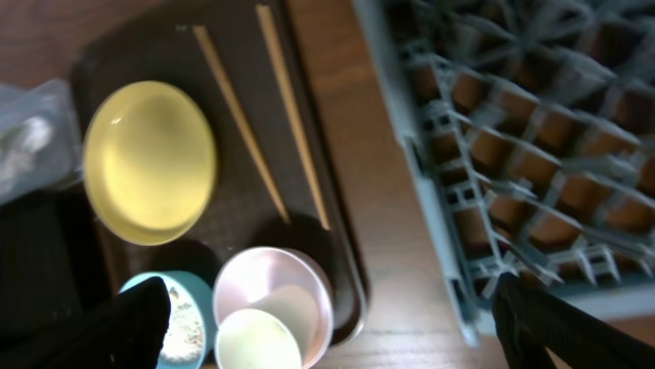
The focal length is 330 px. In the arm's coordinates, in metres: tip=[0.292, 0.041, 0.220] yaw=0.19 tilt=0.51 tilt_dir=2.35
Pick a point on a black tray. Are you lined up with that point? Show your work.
Black tray: pixel (148, 50)
Spot straight below the gripper: (397, 217)
Error right in the picture ≈ -0.290 m
Error up in the picture ≈ 0.186 m
Picture right, in the arm's axes = (cos(yaw), sin(yaw)) = (cos(0.19), sin(0.19)) = (0.982, 0.189)
Picture up, in the arm's axes = (-sin(yaw), cos(yaw)) = (-0.189, 0.982)
Move = error right * picture right + error up * picture up = -0.290 * (0.982, 0.189) + 0.186 * (-0.189, 0.982) = (-0.320, 0.128) m
Target = tip + move = (0.292, 0.041) + (-0.320, 0.128) = (-0.028, 0.169) m
Length of the move = sqrt((-0.320)^2 + 0.128^2) = 0.345 m
Lined up (within 0.02 m)? 0.345 >= 0.02, so no
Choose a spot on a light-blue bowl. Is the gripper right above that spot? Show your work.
Light-blue bowl: pixel (189, 282)
Spot straight below the gripper: (397, 217)
Error right in the picture ≈ -0.216 m
Error up in the picture ≈ -0.077 m
Picture right, in the arm's axes = (cos(yaw), sin(yaw)) = (cos(0.19), sin(0.19)) = (0.982, 0.189)
Picture up, in the arm's axes = (-sin(yaw), cos(yaw)) = (-0.189, 0.982)
Move = error right * picture right + error up * picture up = -0.216 * (0.982, 0.189) + (-0.077) * (-0.189, 0.982) = (-0.198, -0.116) m
Target = tip + move = (0.292, 0.041) + (-0.198, -0.116) = (0.094, -0.075) m
Length of the move = sqrt((-0.198)^2 + (-0.116)^2) = 0.229 m
Lined up (within 0.02 m)? 0.229 >= 0.02, so no
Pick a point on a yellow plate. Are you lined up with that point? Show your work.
Yellow plate: pixel (150, 159)
Spot straight below the gripper: (397, 217)
Error right in the picture ≈ -0.287 m
Error up in the picture ≈ 0.058 m
Picture right, in the arm's axes = (cos(yaw), sin(yaw)) = (cos(0.19), sin(0.19)) = (0.982, 0.189)
Picture up, in the arm's axes = (-sin(yaw), cos(yaw)) = (-0.189, 0.982)
Move = error right * picture right + error up * picture up = -0.287 * (0.982, 0.189) + 0.058 * (-0.189, 0.982) = (-0.293, 0.003) m
Target = tip + move = (0.292, 0.041) + (-0.293, 0.003) = (-0.001, 0.044) m
Length of the move = sqrt((-0.293)^2 + 0.003^2) = 0.293 m
Lined up (within 0.02 m)? 0.293 >= 0.02, so no
